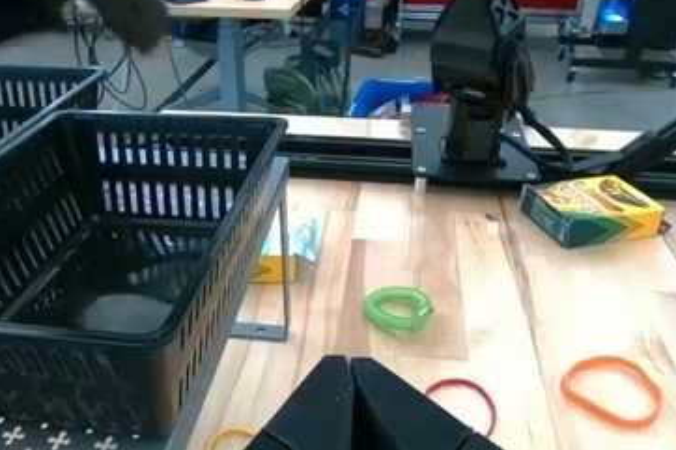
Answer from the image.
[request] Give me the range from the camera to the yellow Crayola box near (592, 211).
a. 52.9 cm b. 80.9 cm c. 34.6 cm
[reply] a.
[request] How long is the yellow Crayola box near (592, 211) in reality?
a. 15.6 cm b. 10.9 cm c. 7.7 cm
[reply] b.
